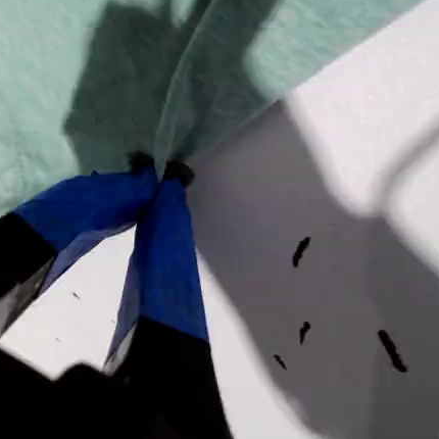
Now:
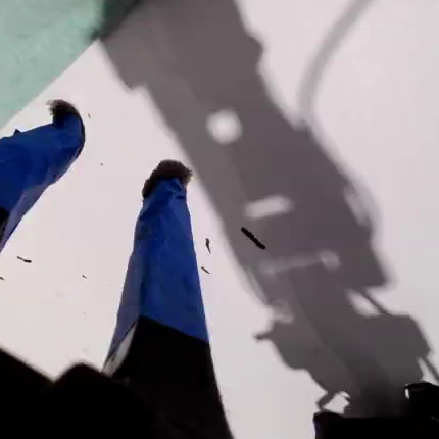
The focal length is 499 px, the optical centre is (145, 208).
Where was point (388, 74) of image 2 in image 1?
out of view
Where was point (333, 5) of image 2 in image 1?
out of view
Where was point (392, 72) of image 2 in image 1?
out of view
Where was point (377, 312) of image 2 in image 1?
out of view
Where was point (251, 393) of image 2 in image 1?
out of view
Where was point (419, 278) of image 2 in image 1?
out of view
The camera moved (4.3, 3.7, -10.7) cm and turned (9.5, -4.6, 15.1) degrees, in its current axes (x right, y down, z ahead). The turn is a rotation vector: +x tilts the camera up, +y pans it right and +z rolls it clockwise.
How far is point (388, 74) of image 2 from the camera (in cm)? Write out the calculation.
In image 1: out of view, so can't triangulate
Depth by eye ≈ 17.4 cm
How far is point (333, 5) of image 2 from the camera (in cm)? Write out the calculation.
In image 1: out of view, so can't triangulate
Depth by eye ≈ 17.0 cm
